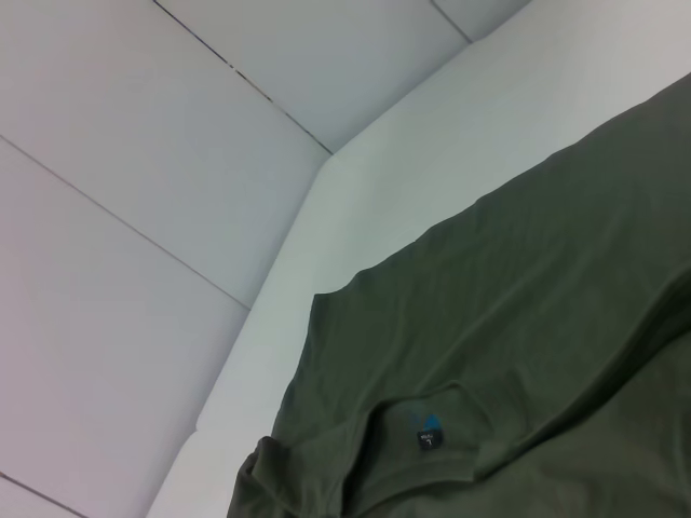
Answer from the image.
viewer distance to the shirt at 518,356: 46.4 centimeters
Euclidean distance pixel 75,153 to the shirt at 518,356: 75.3 centimeters
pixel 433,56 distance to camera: 105.1 centimeters
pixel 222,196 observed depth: 109.3 centimeters
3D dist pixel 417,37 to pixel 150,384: 66.0 centimeters
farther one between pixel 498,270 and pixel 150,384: pixel 150,384
